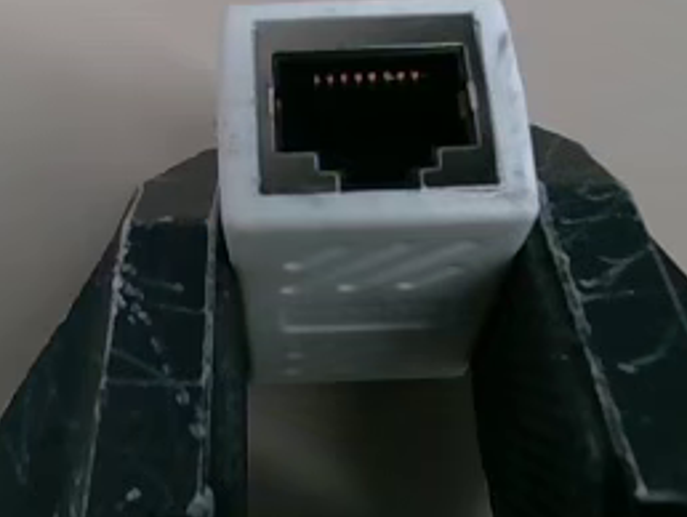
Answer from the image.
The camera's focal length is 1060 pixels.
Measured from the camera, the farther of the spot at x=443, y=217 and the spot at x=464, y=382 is the spot at x=464, y=382.
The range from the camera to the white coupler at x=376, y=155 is 8 cm.
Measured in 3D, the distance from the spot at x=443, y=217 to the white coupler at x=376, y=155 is 1 cm.
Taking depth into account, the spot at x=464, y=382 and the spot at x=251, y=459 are 2 cm apart.
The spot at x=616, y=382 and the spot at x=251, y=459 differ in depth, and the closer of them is the spot at x=616, y=382.
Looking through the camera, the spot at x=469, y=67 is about 8 cm away.
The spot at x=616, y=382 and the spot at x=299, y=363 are 3 cm apart.
